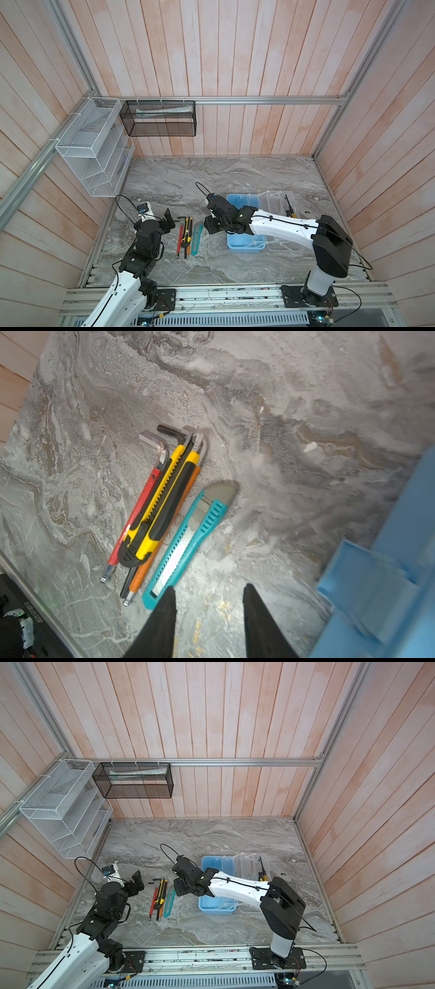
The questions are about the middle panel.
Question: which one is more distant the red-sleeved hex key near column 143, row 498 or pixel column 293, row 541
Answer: red-sleeved hex key near column 143, row 498

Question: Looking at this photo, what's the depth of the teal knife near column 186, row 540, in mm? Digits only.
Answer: 200

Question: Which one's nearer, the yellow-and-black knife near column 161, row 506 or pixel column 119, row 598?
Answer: yellow-and-black knife near column 161, row 506

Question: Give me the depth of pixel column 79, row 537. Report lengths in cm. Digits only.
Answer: 25.1

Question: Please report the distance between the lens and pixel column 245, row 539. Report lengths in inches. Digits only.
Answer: 7.6

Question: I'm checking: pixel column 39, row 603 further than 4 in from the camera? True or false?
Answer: true

